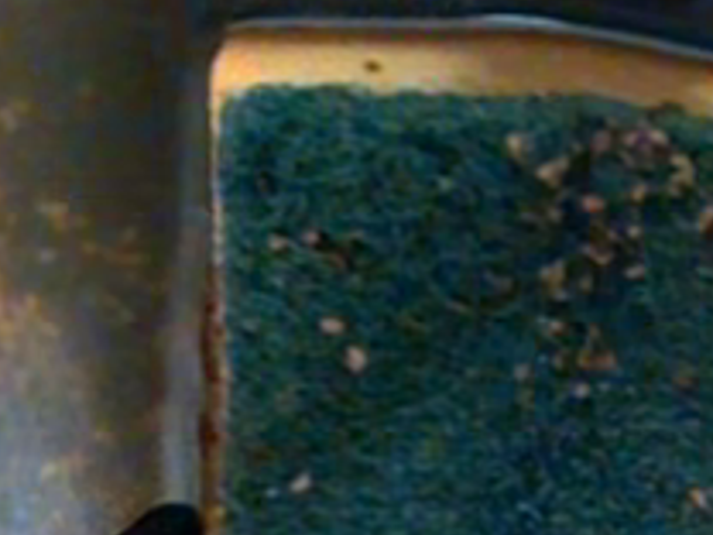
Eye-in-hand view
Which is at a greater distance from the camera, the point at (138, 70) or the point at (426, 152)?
Farther: the point at (138, 70)
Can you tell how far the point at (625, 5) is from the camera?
9.3 centimetres or so.
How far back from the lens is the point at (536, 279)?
Somewhere near 7.5 centimetres.
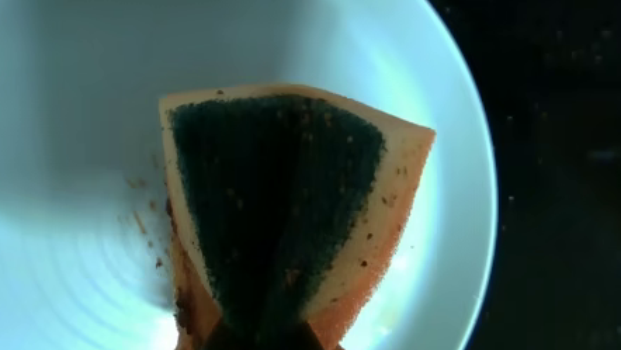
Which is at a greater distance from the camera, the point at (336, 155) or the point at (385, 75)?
Farther: the point at (385, 75)
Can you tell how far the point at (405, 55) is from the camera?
14.3 centimetres or so.
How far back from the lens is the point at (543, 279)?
Somewhere near 17.6 centimetres.
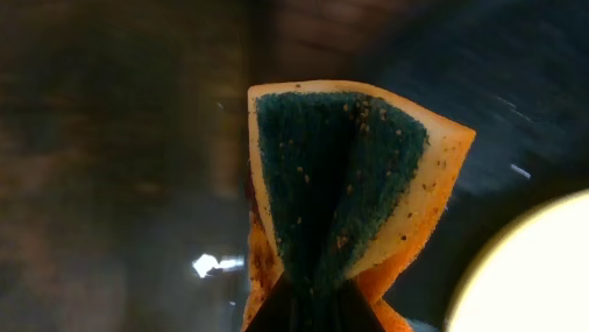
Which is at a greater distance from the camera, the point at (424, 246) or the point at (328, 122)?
Farther: the point at (424, 246)
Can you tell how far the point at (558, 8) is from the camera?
17.8 centimetres or so.
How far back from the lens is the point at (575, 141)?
Somewhere near 19.1 centimetres.
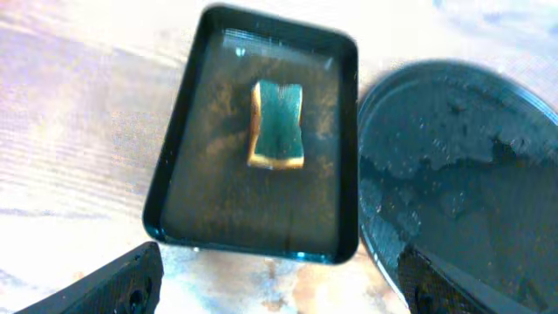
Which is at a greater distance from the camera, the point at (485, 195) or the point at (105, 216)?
Farther: the point at (485, 195)
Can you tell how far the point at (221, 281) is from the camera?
25.4 centimetres or so.
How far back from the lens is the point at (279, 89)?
Somewhere near 30.5 centimetres.
